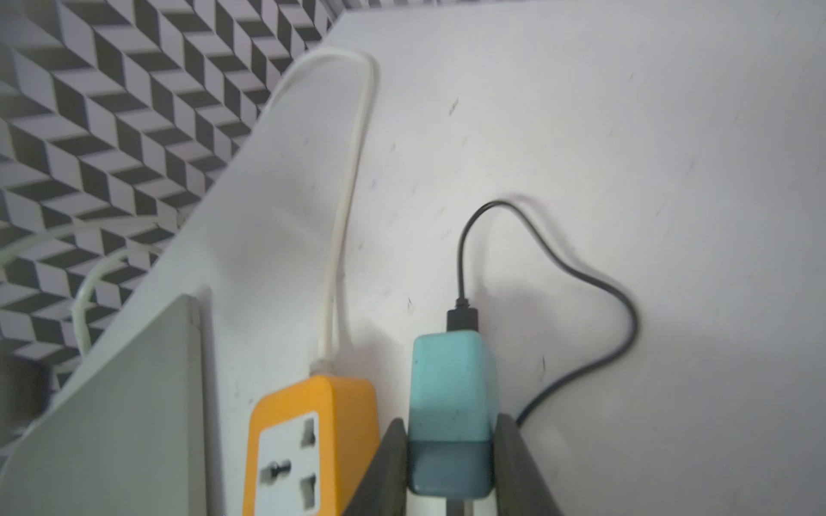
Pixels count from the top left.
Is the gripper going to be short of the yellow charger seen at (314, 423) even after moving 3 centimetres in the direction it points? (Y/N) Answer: N.
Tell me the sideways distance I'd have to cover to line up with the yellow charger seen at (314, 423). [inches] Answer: 2.1 inches to the left.
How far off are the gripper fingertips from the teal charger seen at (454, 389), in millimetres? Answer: 16 millimetres.
